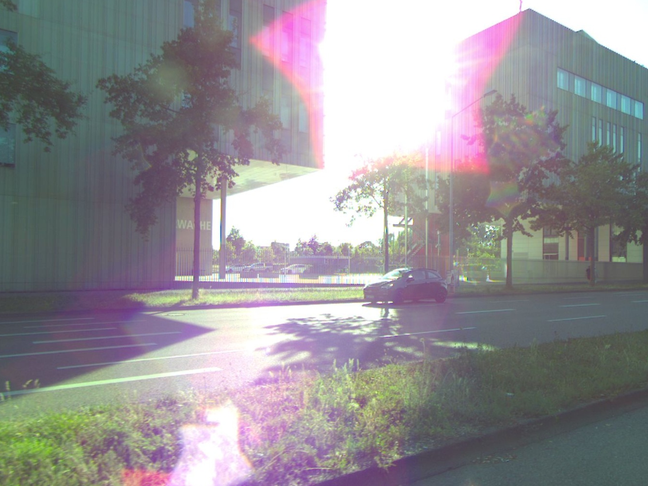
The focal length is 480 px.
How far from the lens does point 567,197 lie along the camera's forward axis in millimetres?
36102

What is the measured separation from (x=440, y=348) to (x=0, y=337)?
8.06 m

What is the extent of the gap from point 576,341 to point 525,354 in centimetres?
161

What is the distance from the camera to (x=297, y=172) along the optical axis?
105 ft

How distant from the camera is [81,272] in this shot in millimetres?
22026

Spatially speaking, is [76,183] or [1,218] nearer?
[1,218]

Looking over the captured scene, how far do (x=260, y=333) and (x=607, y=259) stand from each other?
51975mm

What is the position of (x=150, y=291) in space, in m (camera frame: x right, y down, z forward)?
(-7.24, 1.95, 19.59)

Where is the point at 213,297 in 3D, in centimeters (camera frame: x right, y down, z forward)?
(-413, 195, 1747)

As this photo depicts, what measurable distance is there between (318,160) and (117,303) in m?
17.5

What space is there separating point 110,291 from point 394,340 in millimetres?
15088

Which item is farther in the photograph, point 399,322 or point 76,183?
point 76,183

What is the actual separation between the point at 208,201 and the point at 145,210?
26936mm

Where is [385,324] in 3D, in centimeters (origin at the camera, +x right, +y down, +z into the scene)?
(138, 180, 1094)

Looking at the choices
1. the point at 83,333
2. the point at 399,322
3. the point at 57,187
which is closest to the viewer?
the point at 83,333

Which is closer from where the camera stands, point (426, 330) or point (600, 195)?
point (426, 330)

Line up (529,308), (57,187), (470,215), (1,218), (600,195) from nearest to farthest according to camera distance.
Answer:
(529,308) → (1,218) → (57,187) → (470,215) → (600,195)

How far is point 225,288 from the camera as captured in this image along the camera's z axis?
73.4 feet

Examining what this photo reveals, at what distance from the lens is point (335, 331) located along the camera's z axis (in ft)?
32.0

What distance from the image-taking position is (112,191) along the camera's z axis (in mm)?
22920

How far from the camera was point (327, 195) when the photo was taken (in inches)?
933

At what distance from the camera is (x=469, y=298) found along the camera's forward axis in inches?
810

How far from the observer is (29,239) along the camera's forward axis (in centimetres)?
2082
